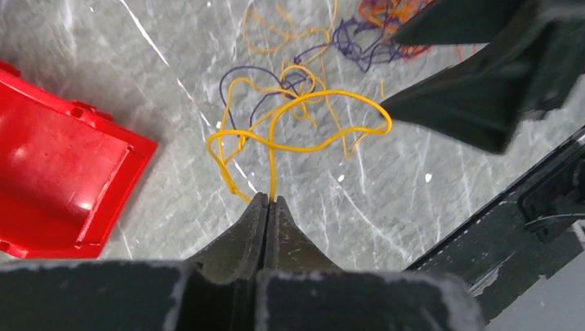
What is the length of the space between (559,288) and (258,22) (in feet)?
1.626

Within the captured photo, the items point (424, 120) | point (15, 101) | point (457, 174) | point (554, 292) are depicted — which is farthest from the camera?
point (554, 292)

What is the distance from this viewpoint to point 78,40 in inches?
12.93

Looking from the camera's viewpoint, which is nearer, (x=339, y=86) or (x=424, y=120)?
(x=424, y=120)

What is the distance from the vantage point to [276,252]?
86mm

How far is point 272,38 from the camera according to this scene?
366mm

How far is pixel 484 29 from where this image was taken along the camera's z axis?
0.243m

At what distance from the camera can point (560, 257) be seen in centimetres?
45.2

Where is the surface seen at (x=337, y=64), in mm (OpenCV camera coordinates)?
(49, -110, 382)

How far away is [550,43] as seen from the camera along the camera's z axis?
0.147 meters

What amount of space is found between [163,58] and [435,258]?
37.4 cm

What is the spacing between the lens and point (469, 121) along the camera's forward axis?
213 millimetres

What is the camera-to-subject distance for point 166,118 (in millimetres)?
349

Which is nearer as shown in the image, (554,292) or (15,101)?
(15,101)

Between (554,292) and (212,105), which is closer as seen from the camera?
(212,105)

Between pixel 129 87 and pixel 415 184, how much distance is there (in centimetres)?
32.4

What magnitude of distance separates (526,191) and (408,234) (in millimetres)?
165

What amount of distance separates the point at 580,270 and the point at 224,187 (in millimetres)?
469

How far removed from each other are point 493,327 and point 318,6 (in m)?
0.436

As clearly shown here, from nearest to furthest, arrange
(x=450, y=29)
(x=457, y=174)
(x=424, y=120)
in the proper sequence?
(x=424, y=120), (x=450, y=29), (x=457, y=174)

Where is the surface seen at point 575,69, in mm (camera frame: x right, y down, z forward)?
(141, -47, 175)

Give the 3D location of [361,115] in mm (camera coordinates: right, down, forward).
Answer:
(76, -55, 391)

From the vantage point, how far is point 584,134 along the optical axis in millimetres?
454
